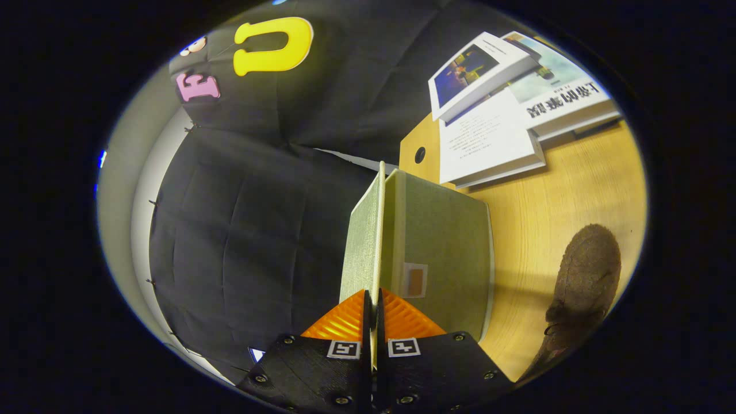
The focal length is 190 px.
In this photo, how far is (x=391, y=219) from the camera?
0.643 feet

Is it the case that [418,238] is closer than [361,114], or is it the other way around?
[418,238]

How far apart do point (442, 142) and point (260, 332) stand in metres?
1.08

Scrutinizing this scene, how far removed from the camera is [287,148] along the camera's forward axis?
2.738ft

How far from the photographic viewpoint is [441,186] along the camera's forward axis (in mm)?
238

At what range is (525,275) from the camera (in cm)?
17.1

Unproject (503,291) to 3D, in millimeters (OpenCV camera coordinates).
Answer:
(178, 121, 194)

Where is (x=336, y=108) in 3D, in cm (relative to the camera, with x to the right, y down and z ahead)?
(-14.2, -45.2, 58.8)

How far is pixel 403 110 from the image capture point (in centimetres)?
54.8

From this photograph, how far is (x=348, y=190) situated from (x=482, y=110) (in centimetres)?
76.1

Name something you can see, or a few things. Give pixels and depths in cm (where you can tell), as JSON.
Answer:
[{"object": "pale green fabric storage box", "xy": [440, 252], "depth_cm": 20.0}, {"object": "wooden table", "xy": [551, 224]}, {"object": "brown suede shoe", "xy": [587, 276]}]

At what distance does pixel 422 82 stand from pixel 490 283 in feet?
1.89

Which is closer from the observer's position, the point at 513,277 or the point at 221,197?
the point at 513,277

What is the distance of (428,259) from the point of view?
0.627 feet

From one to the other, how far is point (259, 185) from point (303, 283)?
56.1 centimetres

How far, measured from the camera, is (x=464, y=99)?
0.21 m

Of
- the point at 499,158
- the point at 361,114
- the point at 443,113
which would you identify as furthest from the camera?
the point at 361,114

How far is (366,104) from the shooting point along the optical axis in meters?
0.55
